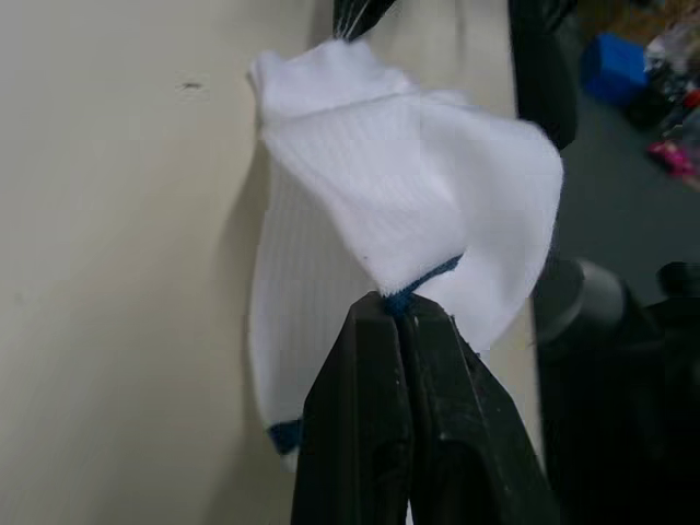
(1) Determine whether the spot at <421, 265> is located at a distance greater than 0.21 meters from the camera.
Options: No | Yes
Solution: No
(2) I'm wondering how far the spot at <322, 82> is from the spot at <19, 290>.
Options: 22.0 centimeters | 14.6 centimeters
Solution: 14.6 centimeters
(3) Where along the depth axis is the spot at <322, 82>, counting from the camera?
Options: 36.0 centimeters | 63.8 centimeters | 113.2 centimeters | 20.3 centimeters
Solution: 20.3 centimeters
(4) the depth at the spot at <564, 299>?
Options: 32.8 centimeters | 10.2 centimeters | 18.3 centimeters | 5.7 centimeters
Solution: 32.8 centimeters
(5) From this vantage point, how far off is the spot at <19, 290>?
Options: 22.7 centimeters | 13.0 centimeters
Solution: 13.0 centimeters
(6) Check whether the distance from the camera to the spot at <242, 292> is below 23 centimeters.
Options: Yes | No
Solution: Yes
